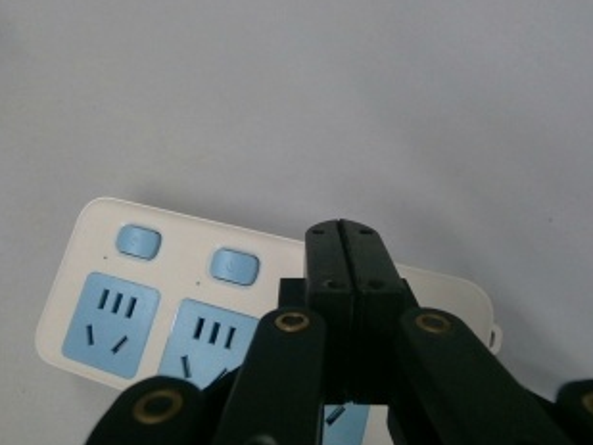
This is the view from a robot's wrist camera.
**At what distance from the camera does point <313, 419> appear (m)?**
Point <313, 419> sits about 0.050 metres away.

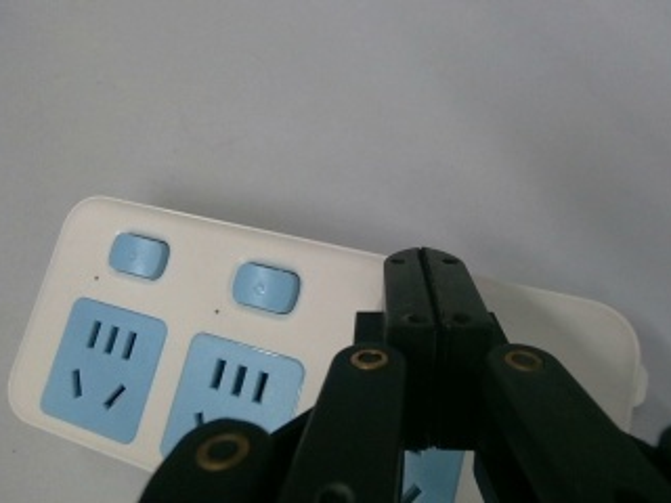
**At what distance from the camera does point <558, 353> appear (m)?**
Point <558, 353> sits about 0.099 metres away.

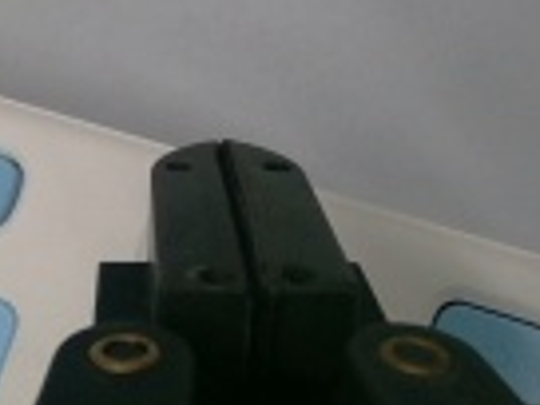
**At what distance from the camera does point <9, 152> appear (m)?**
Point <9, 152> sits about 0.136 metres away.

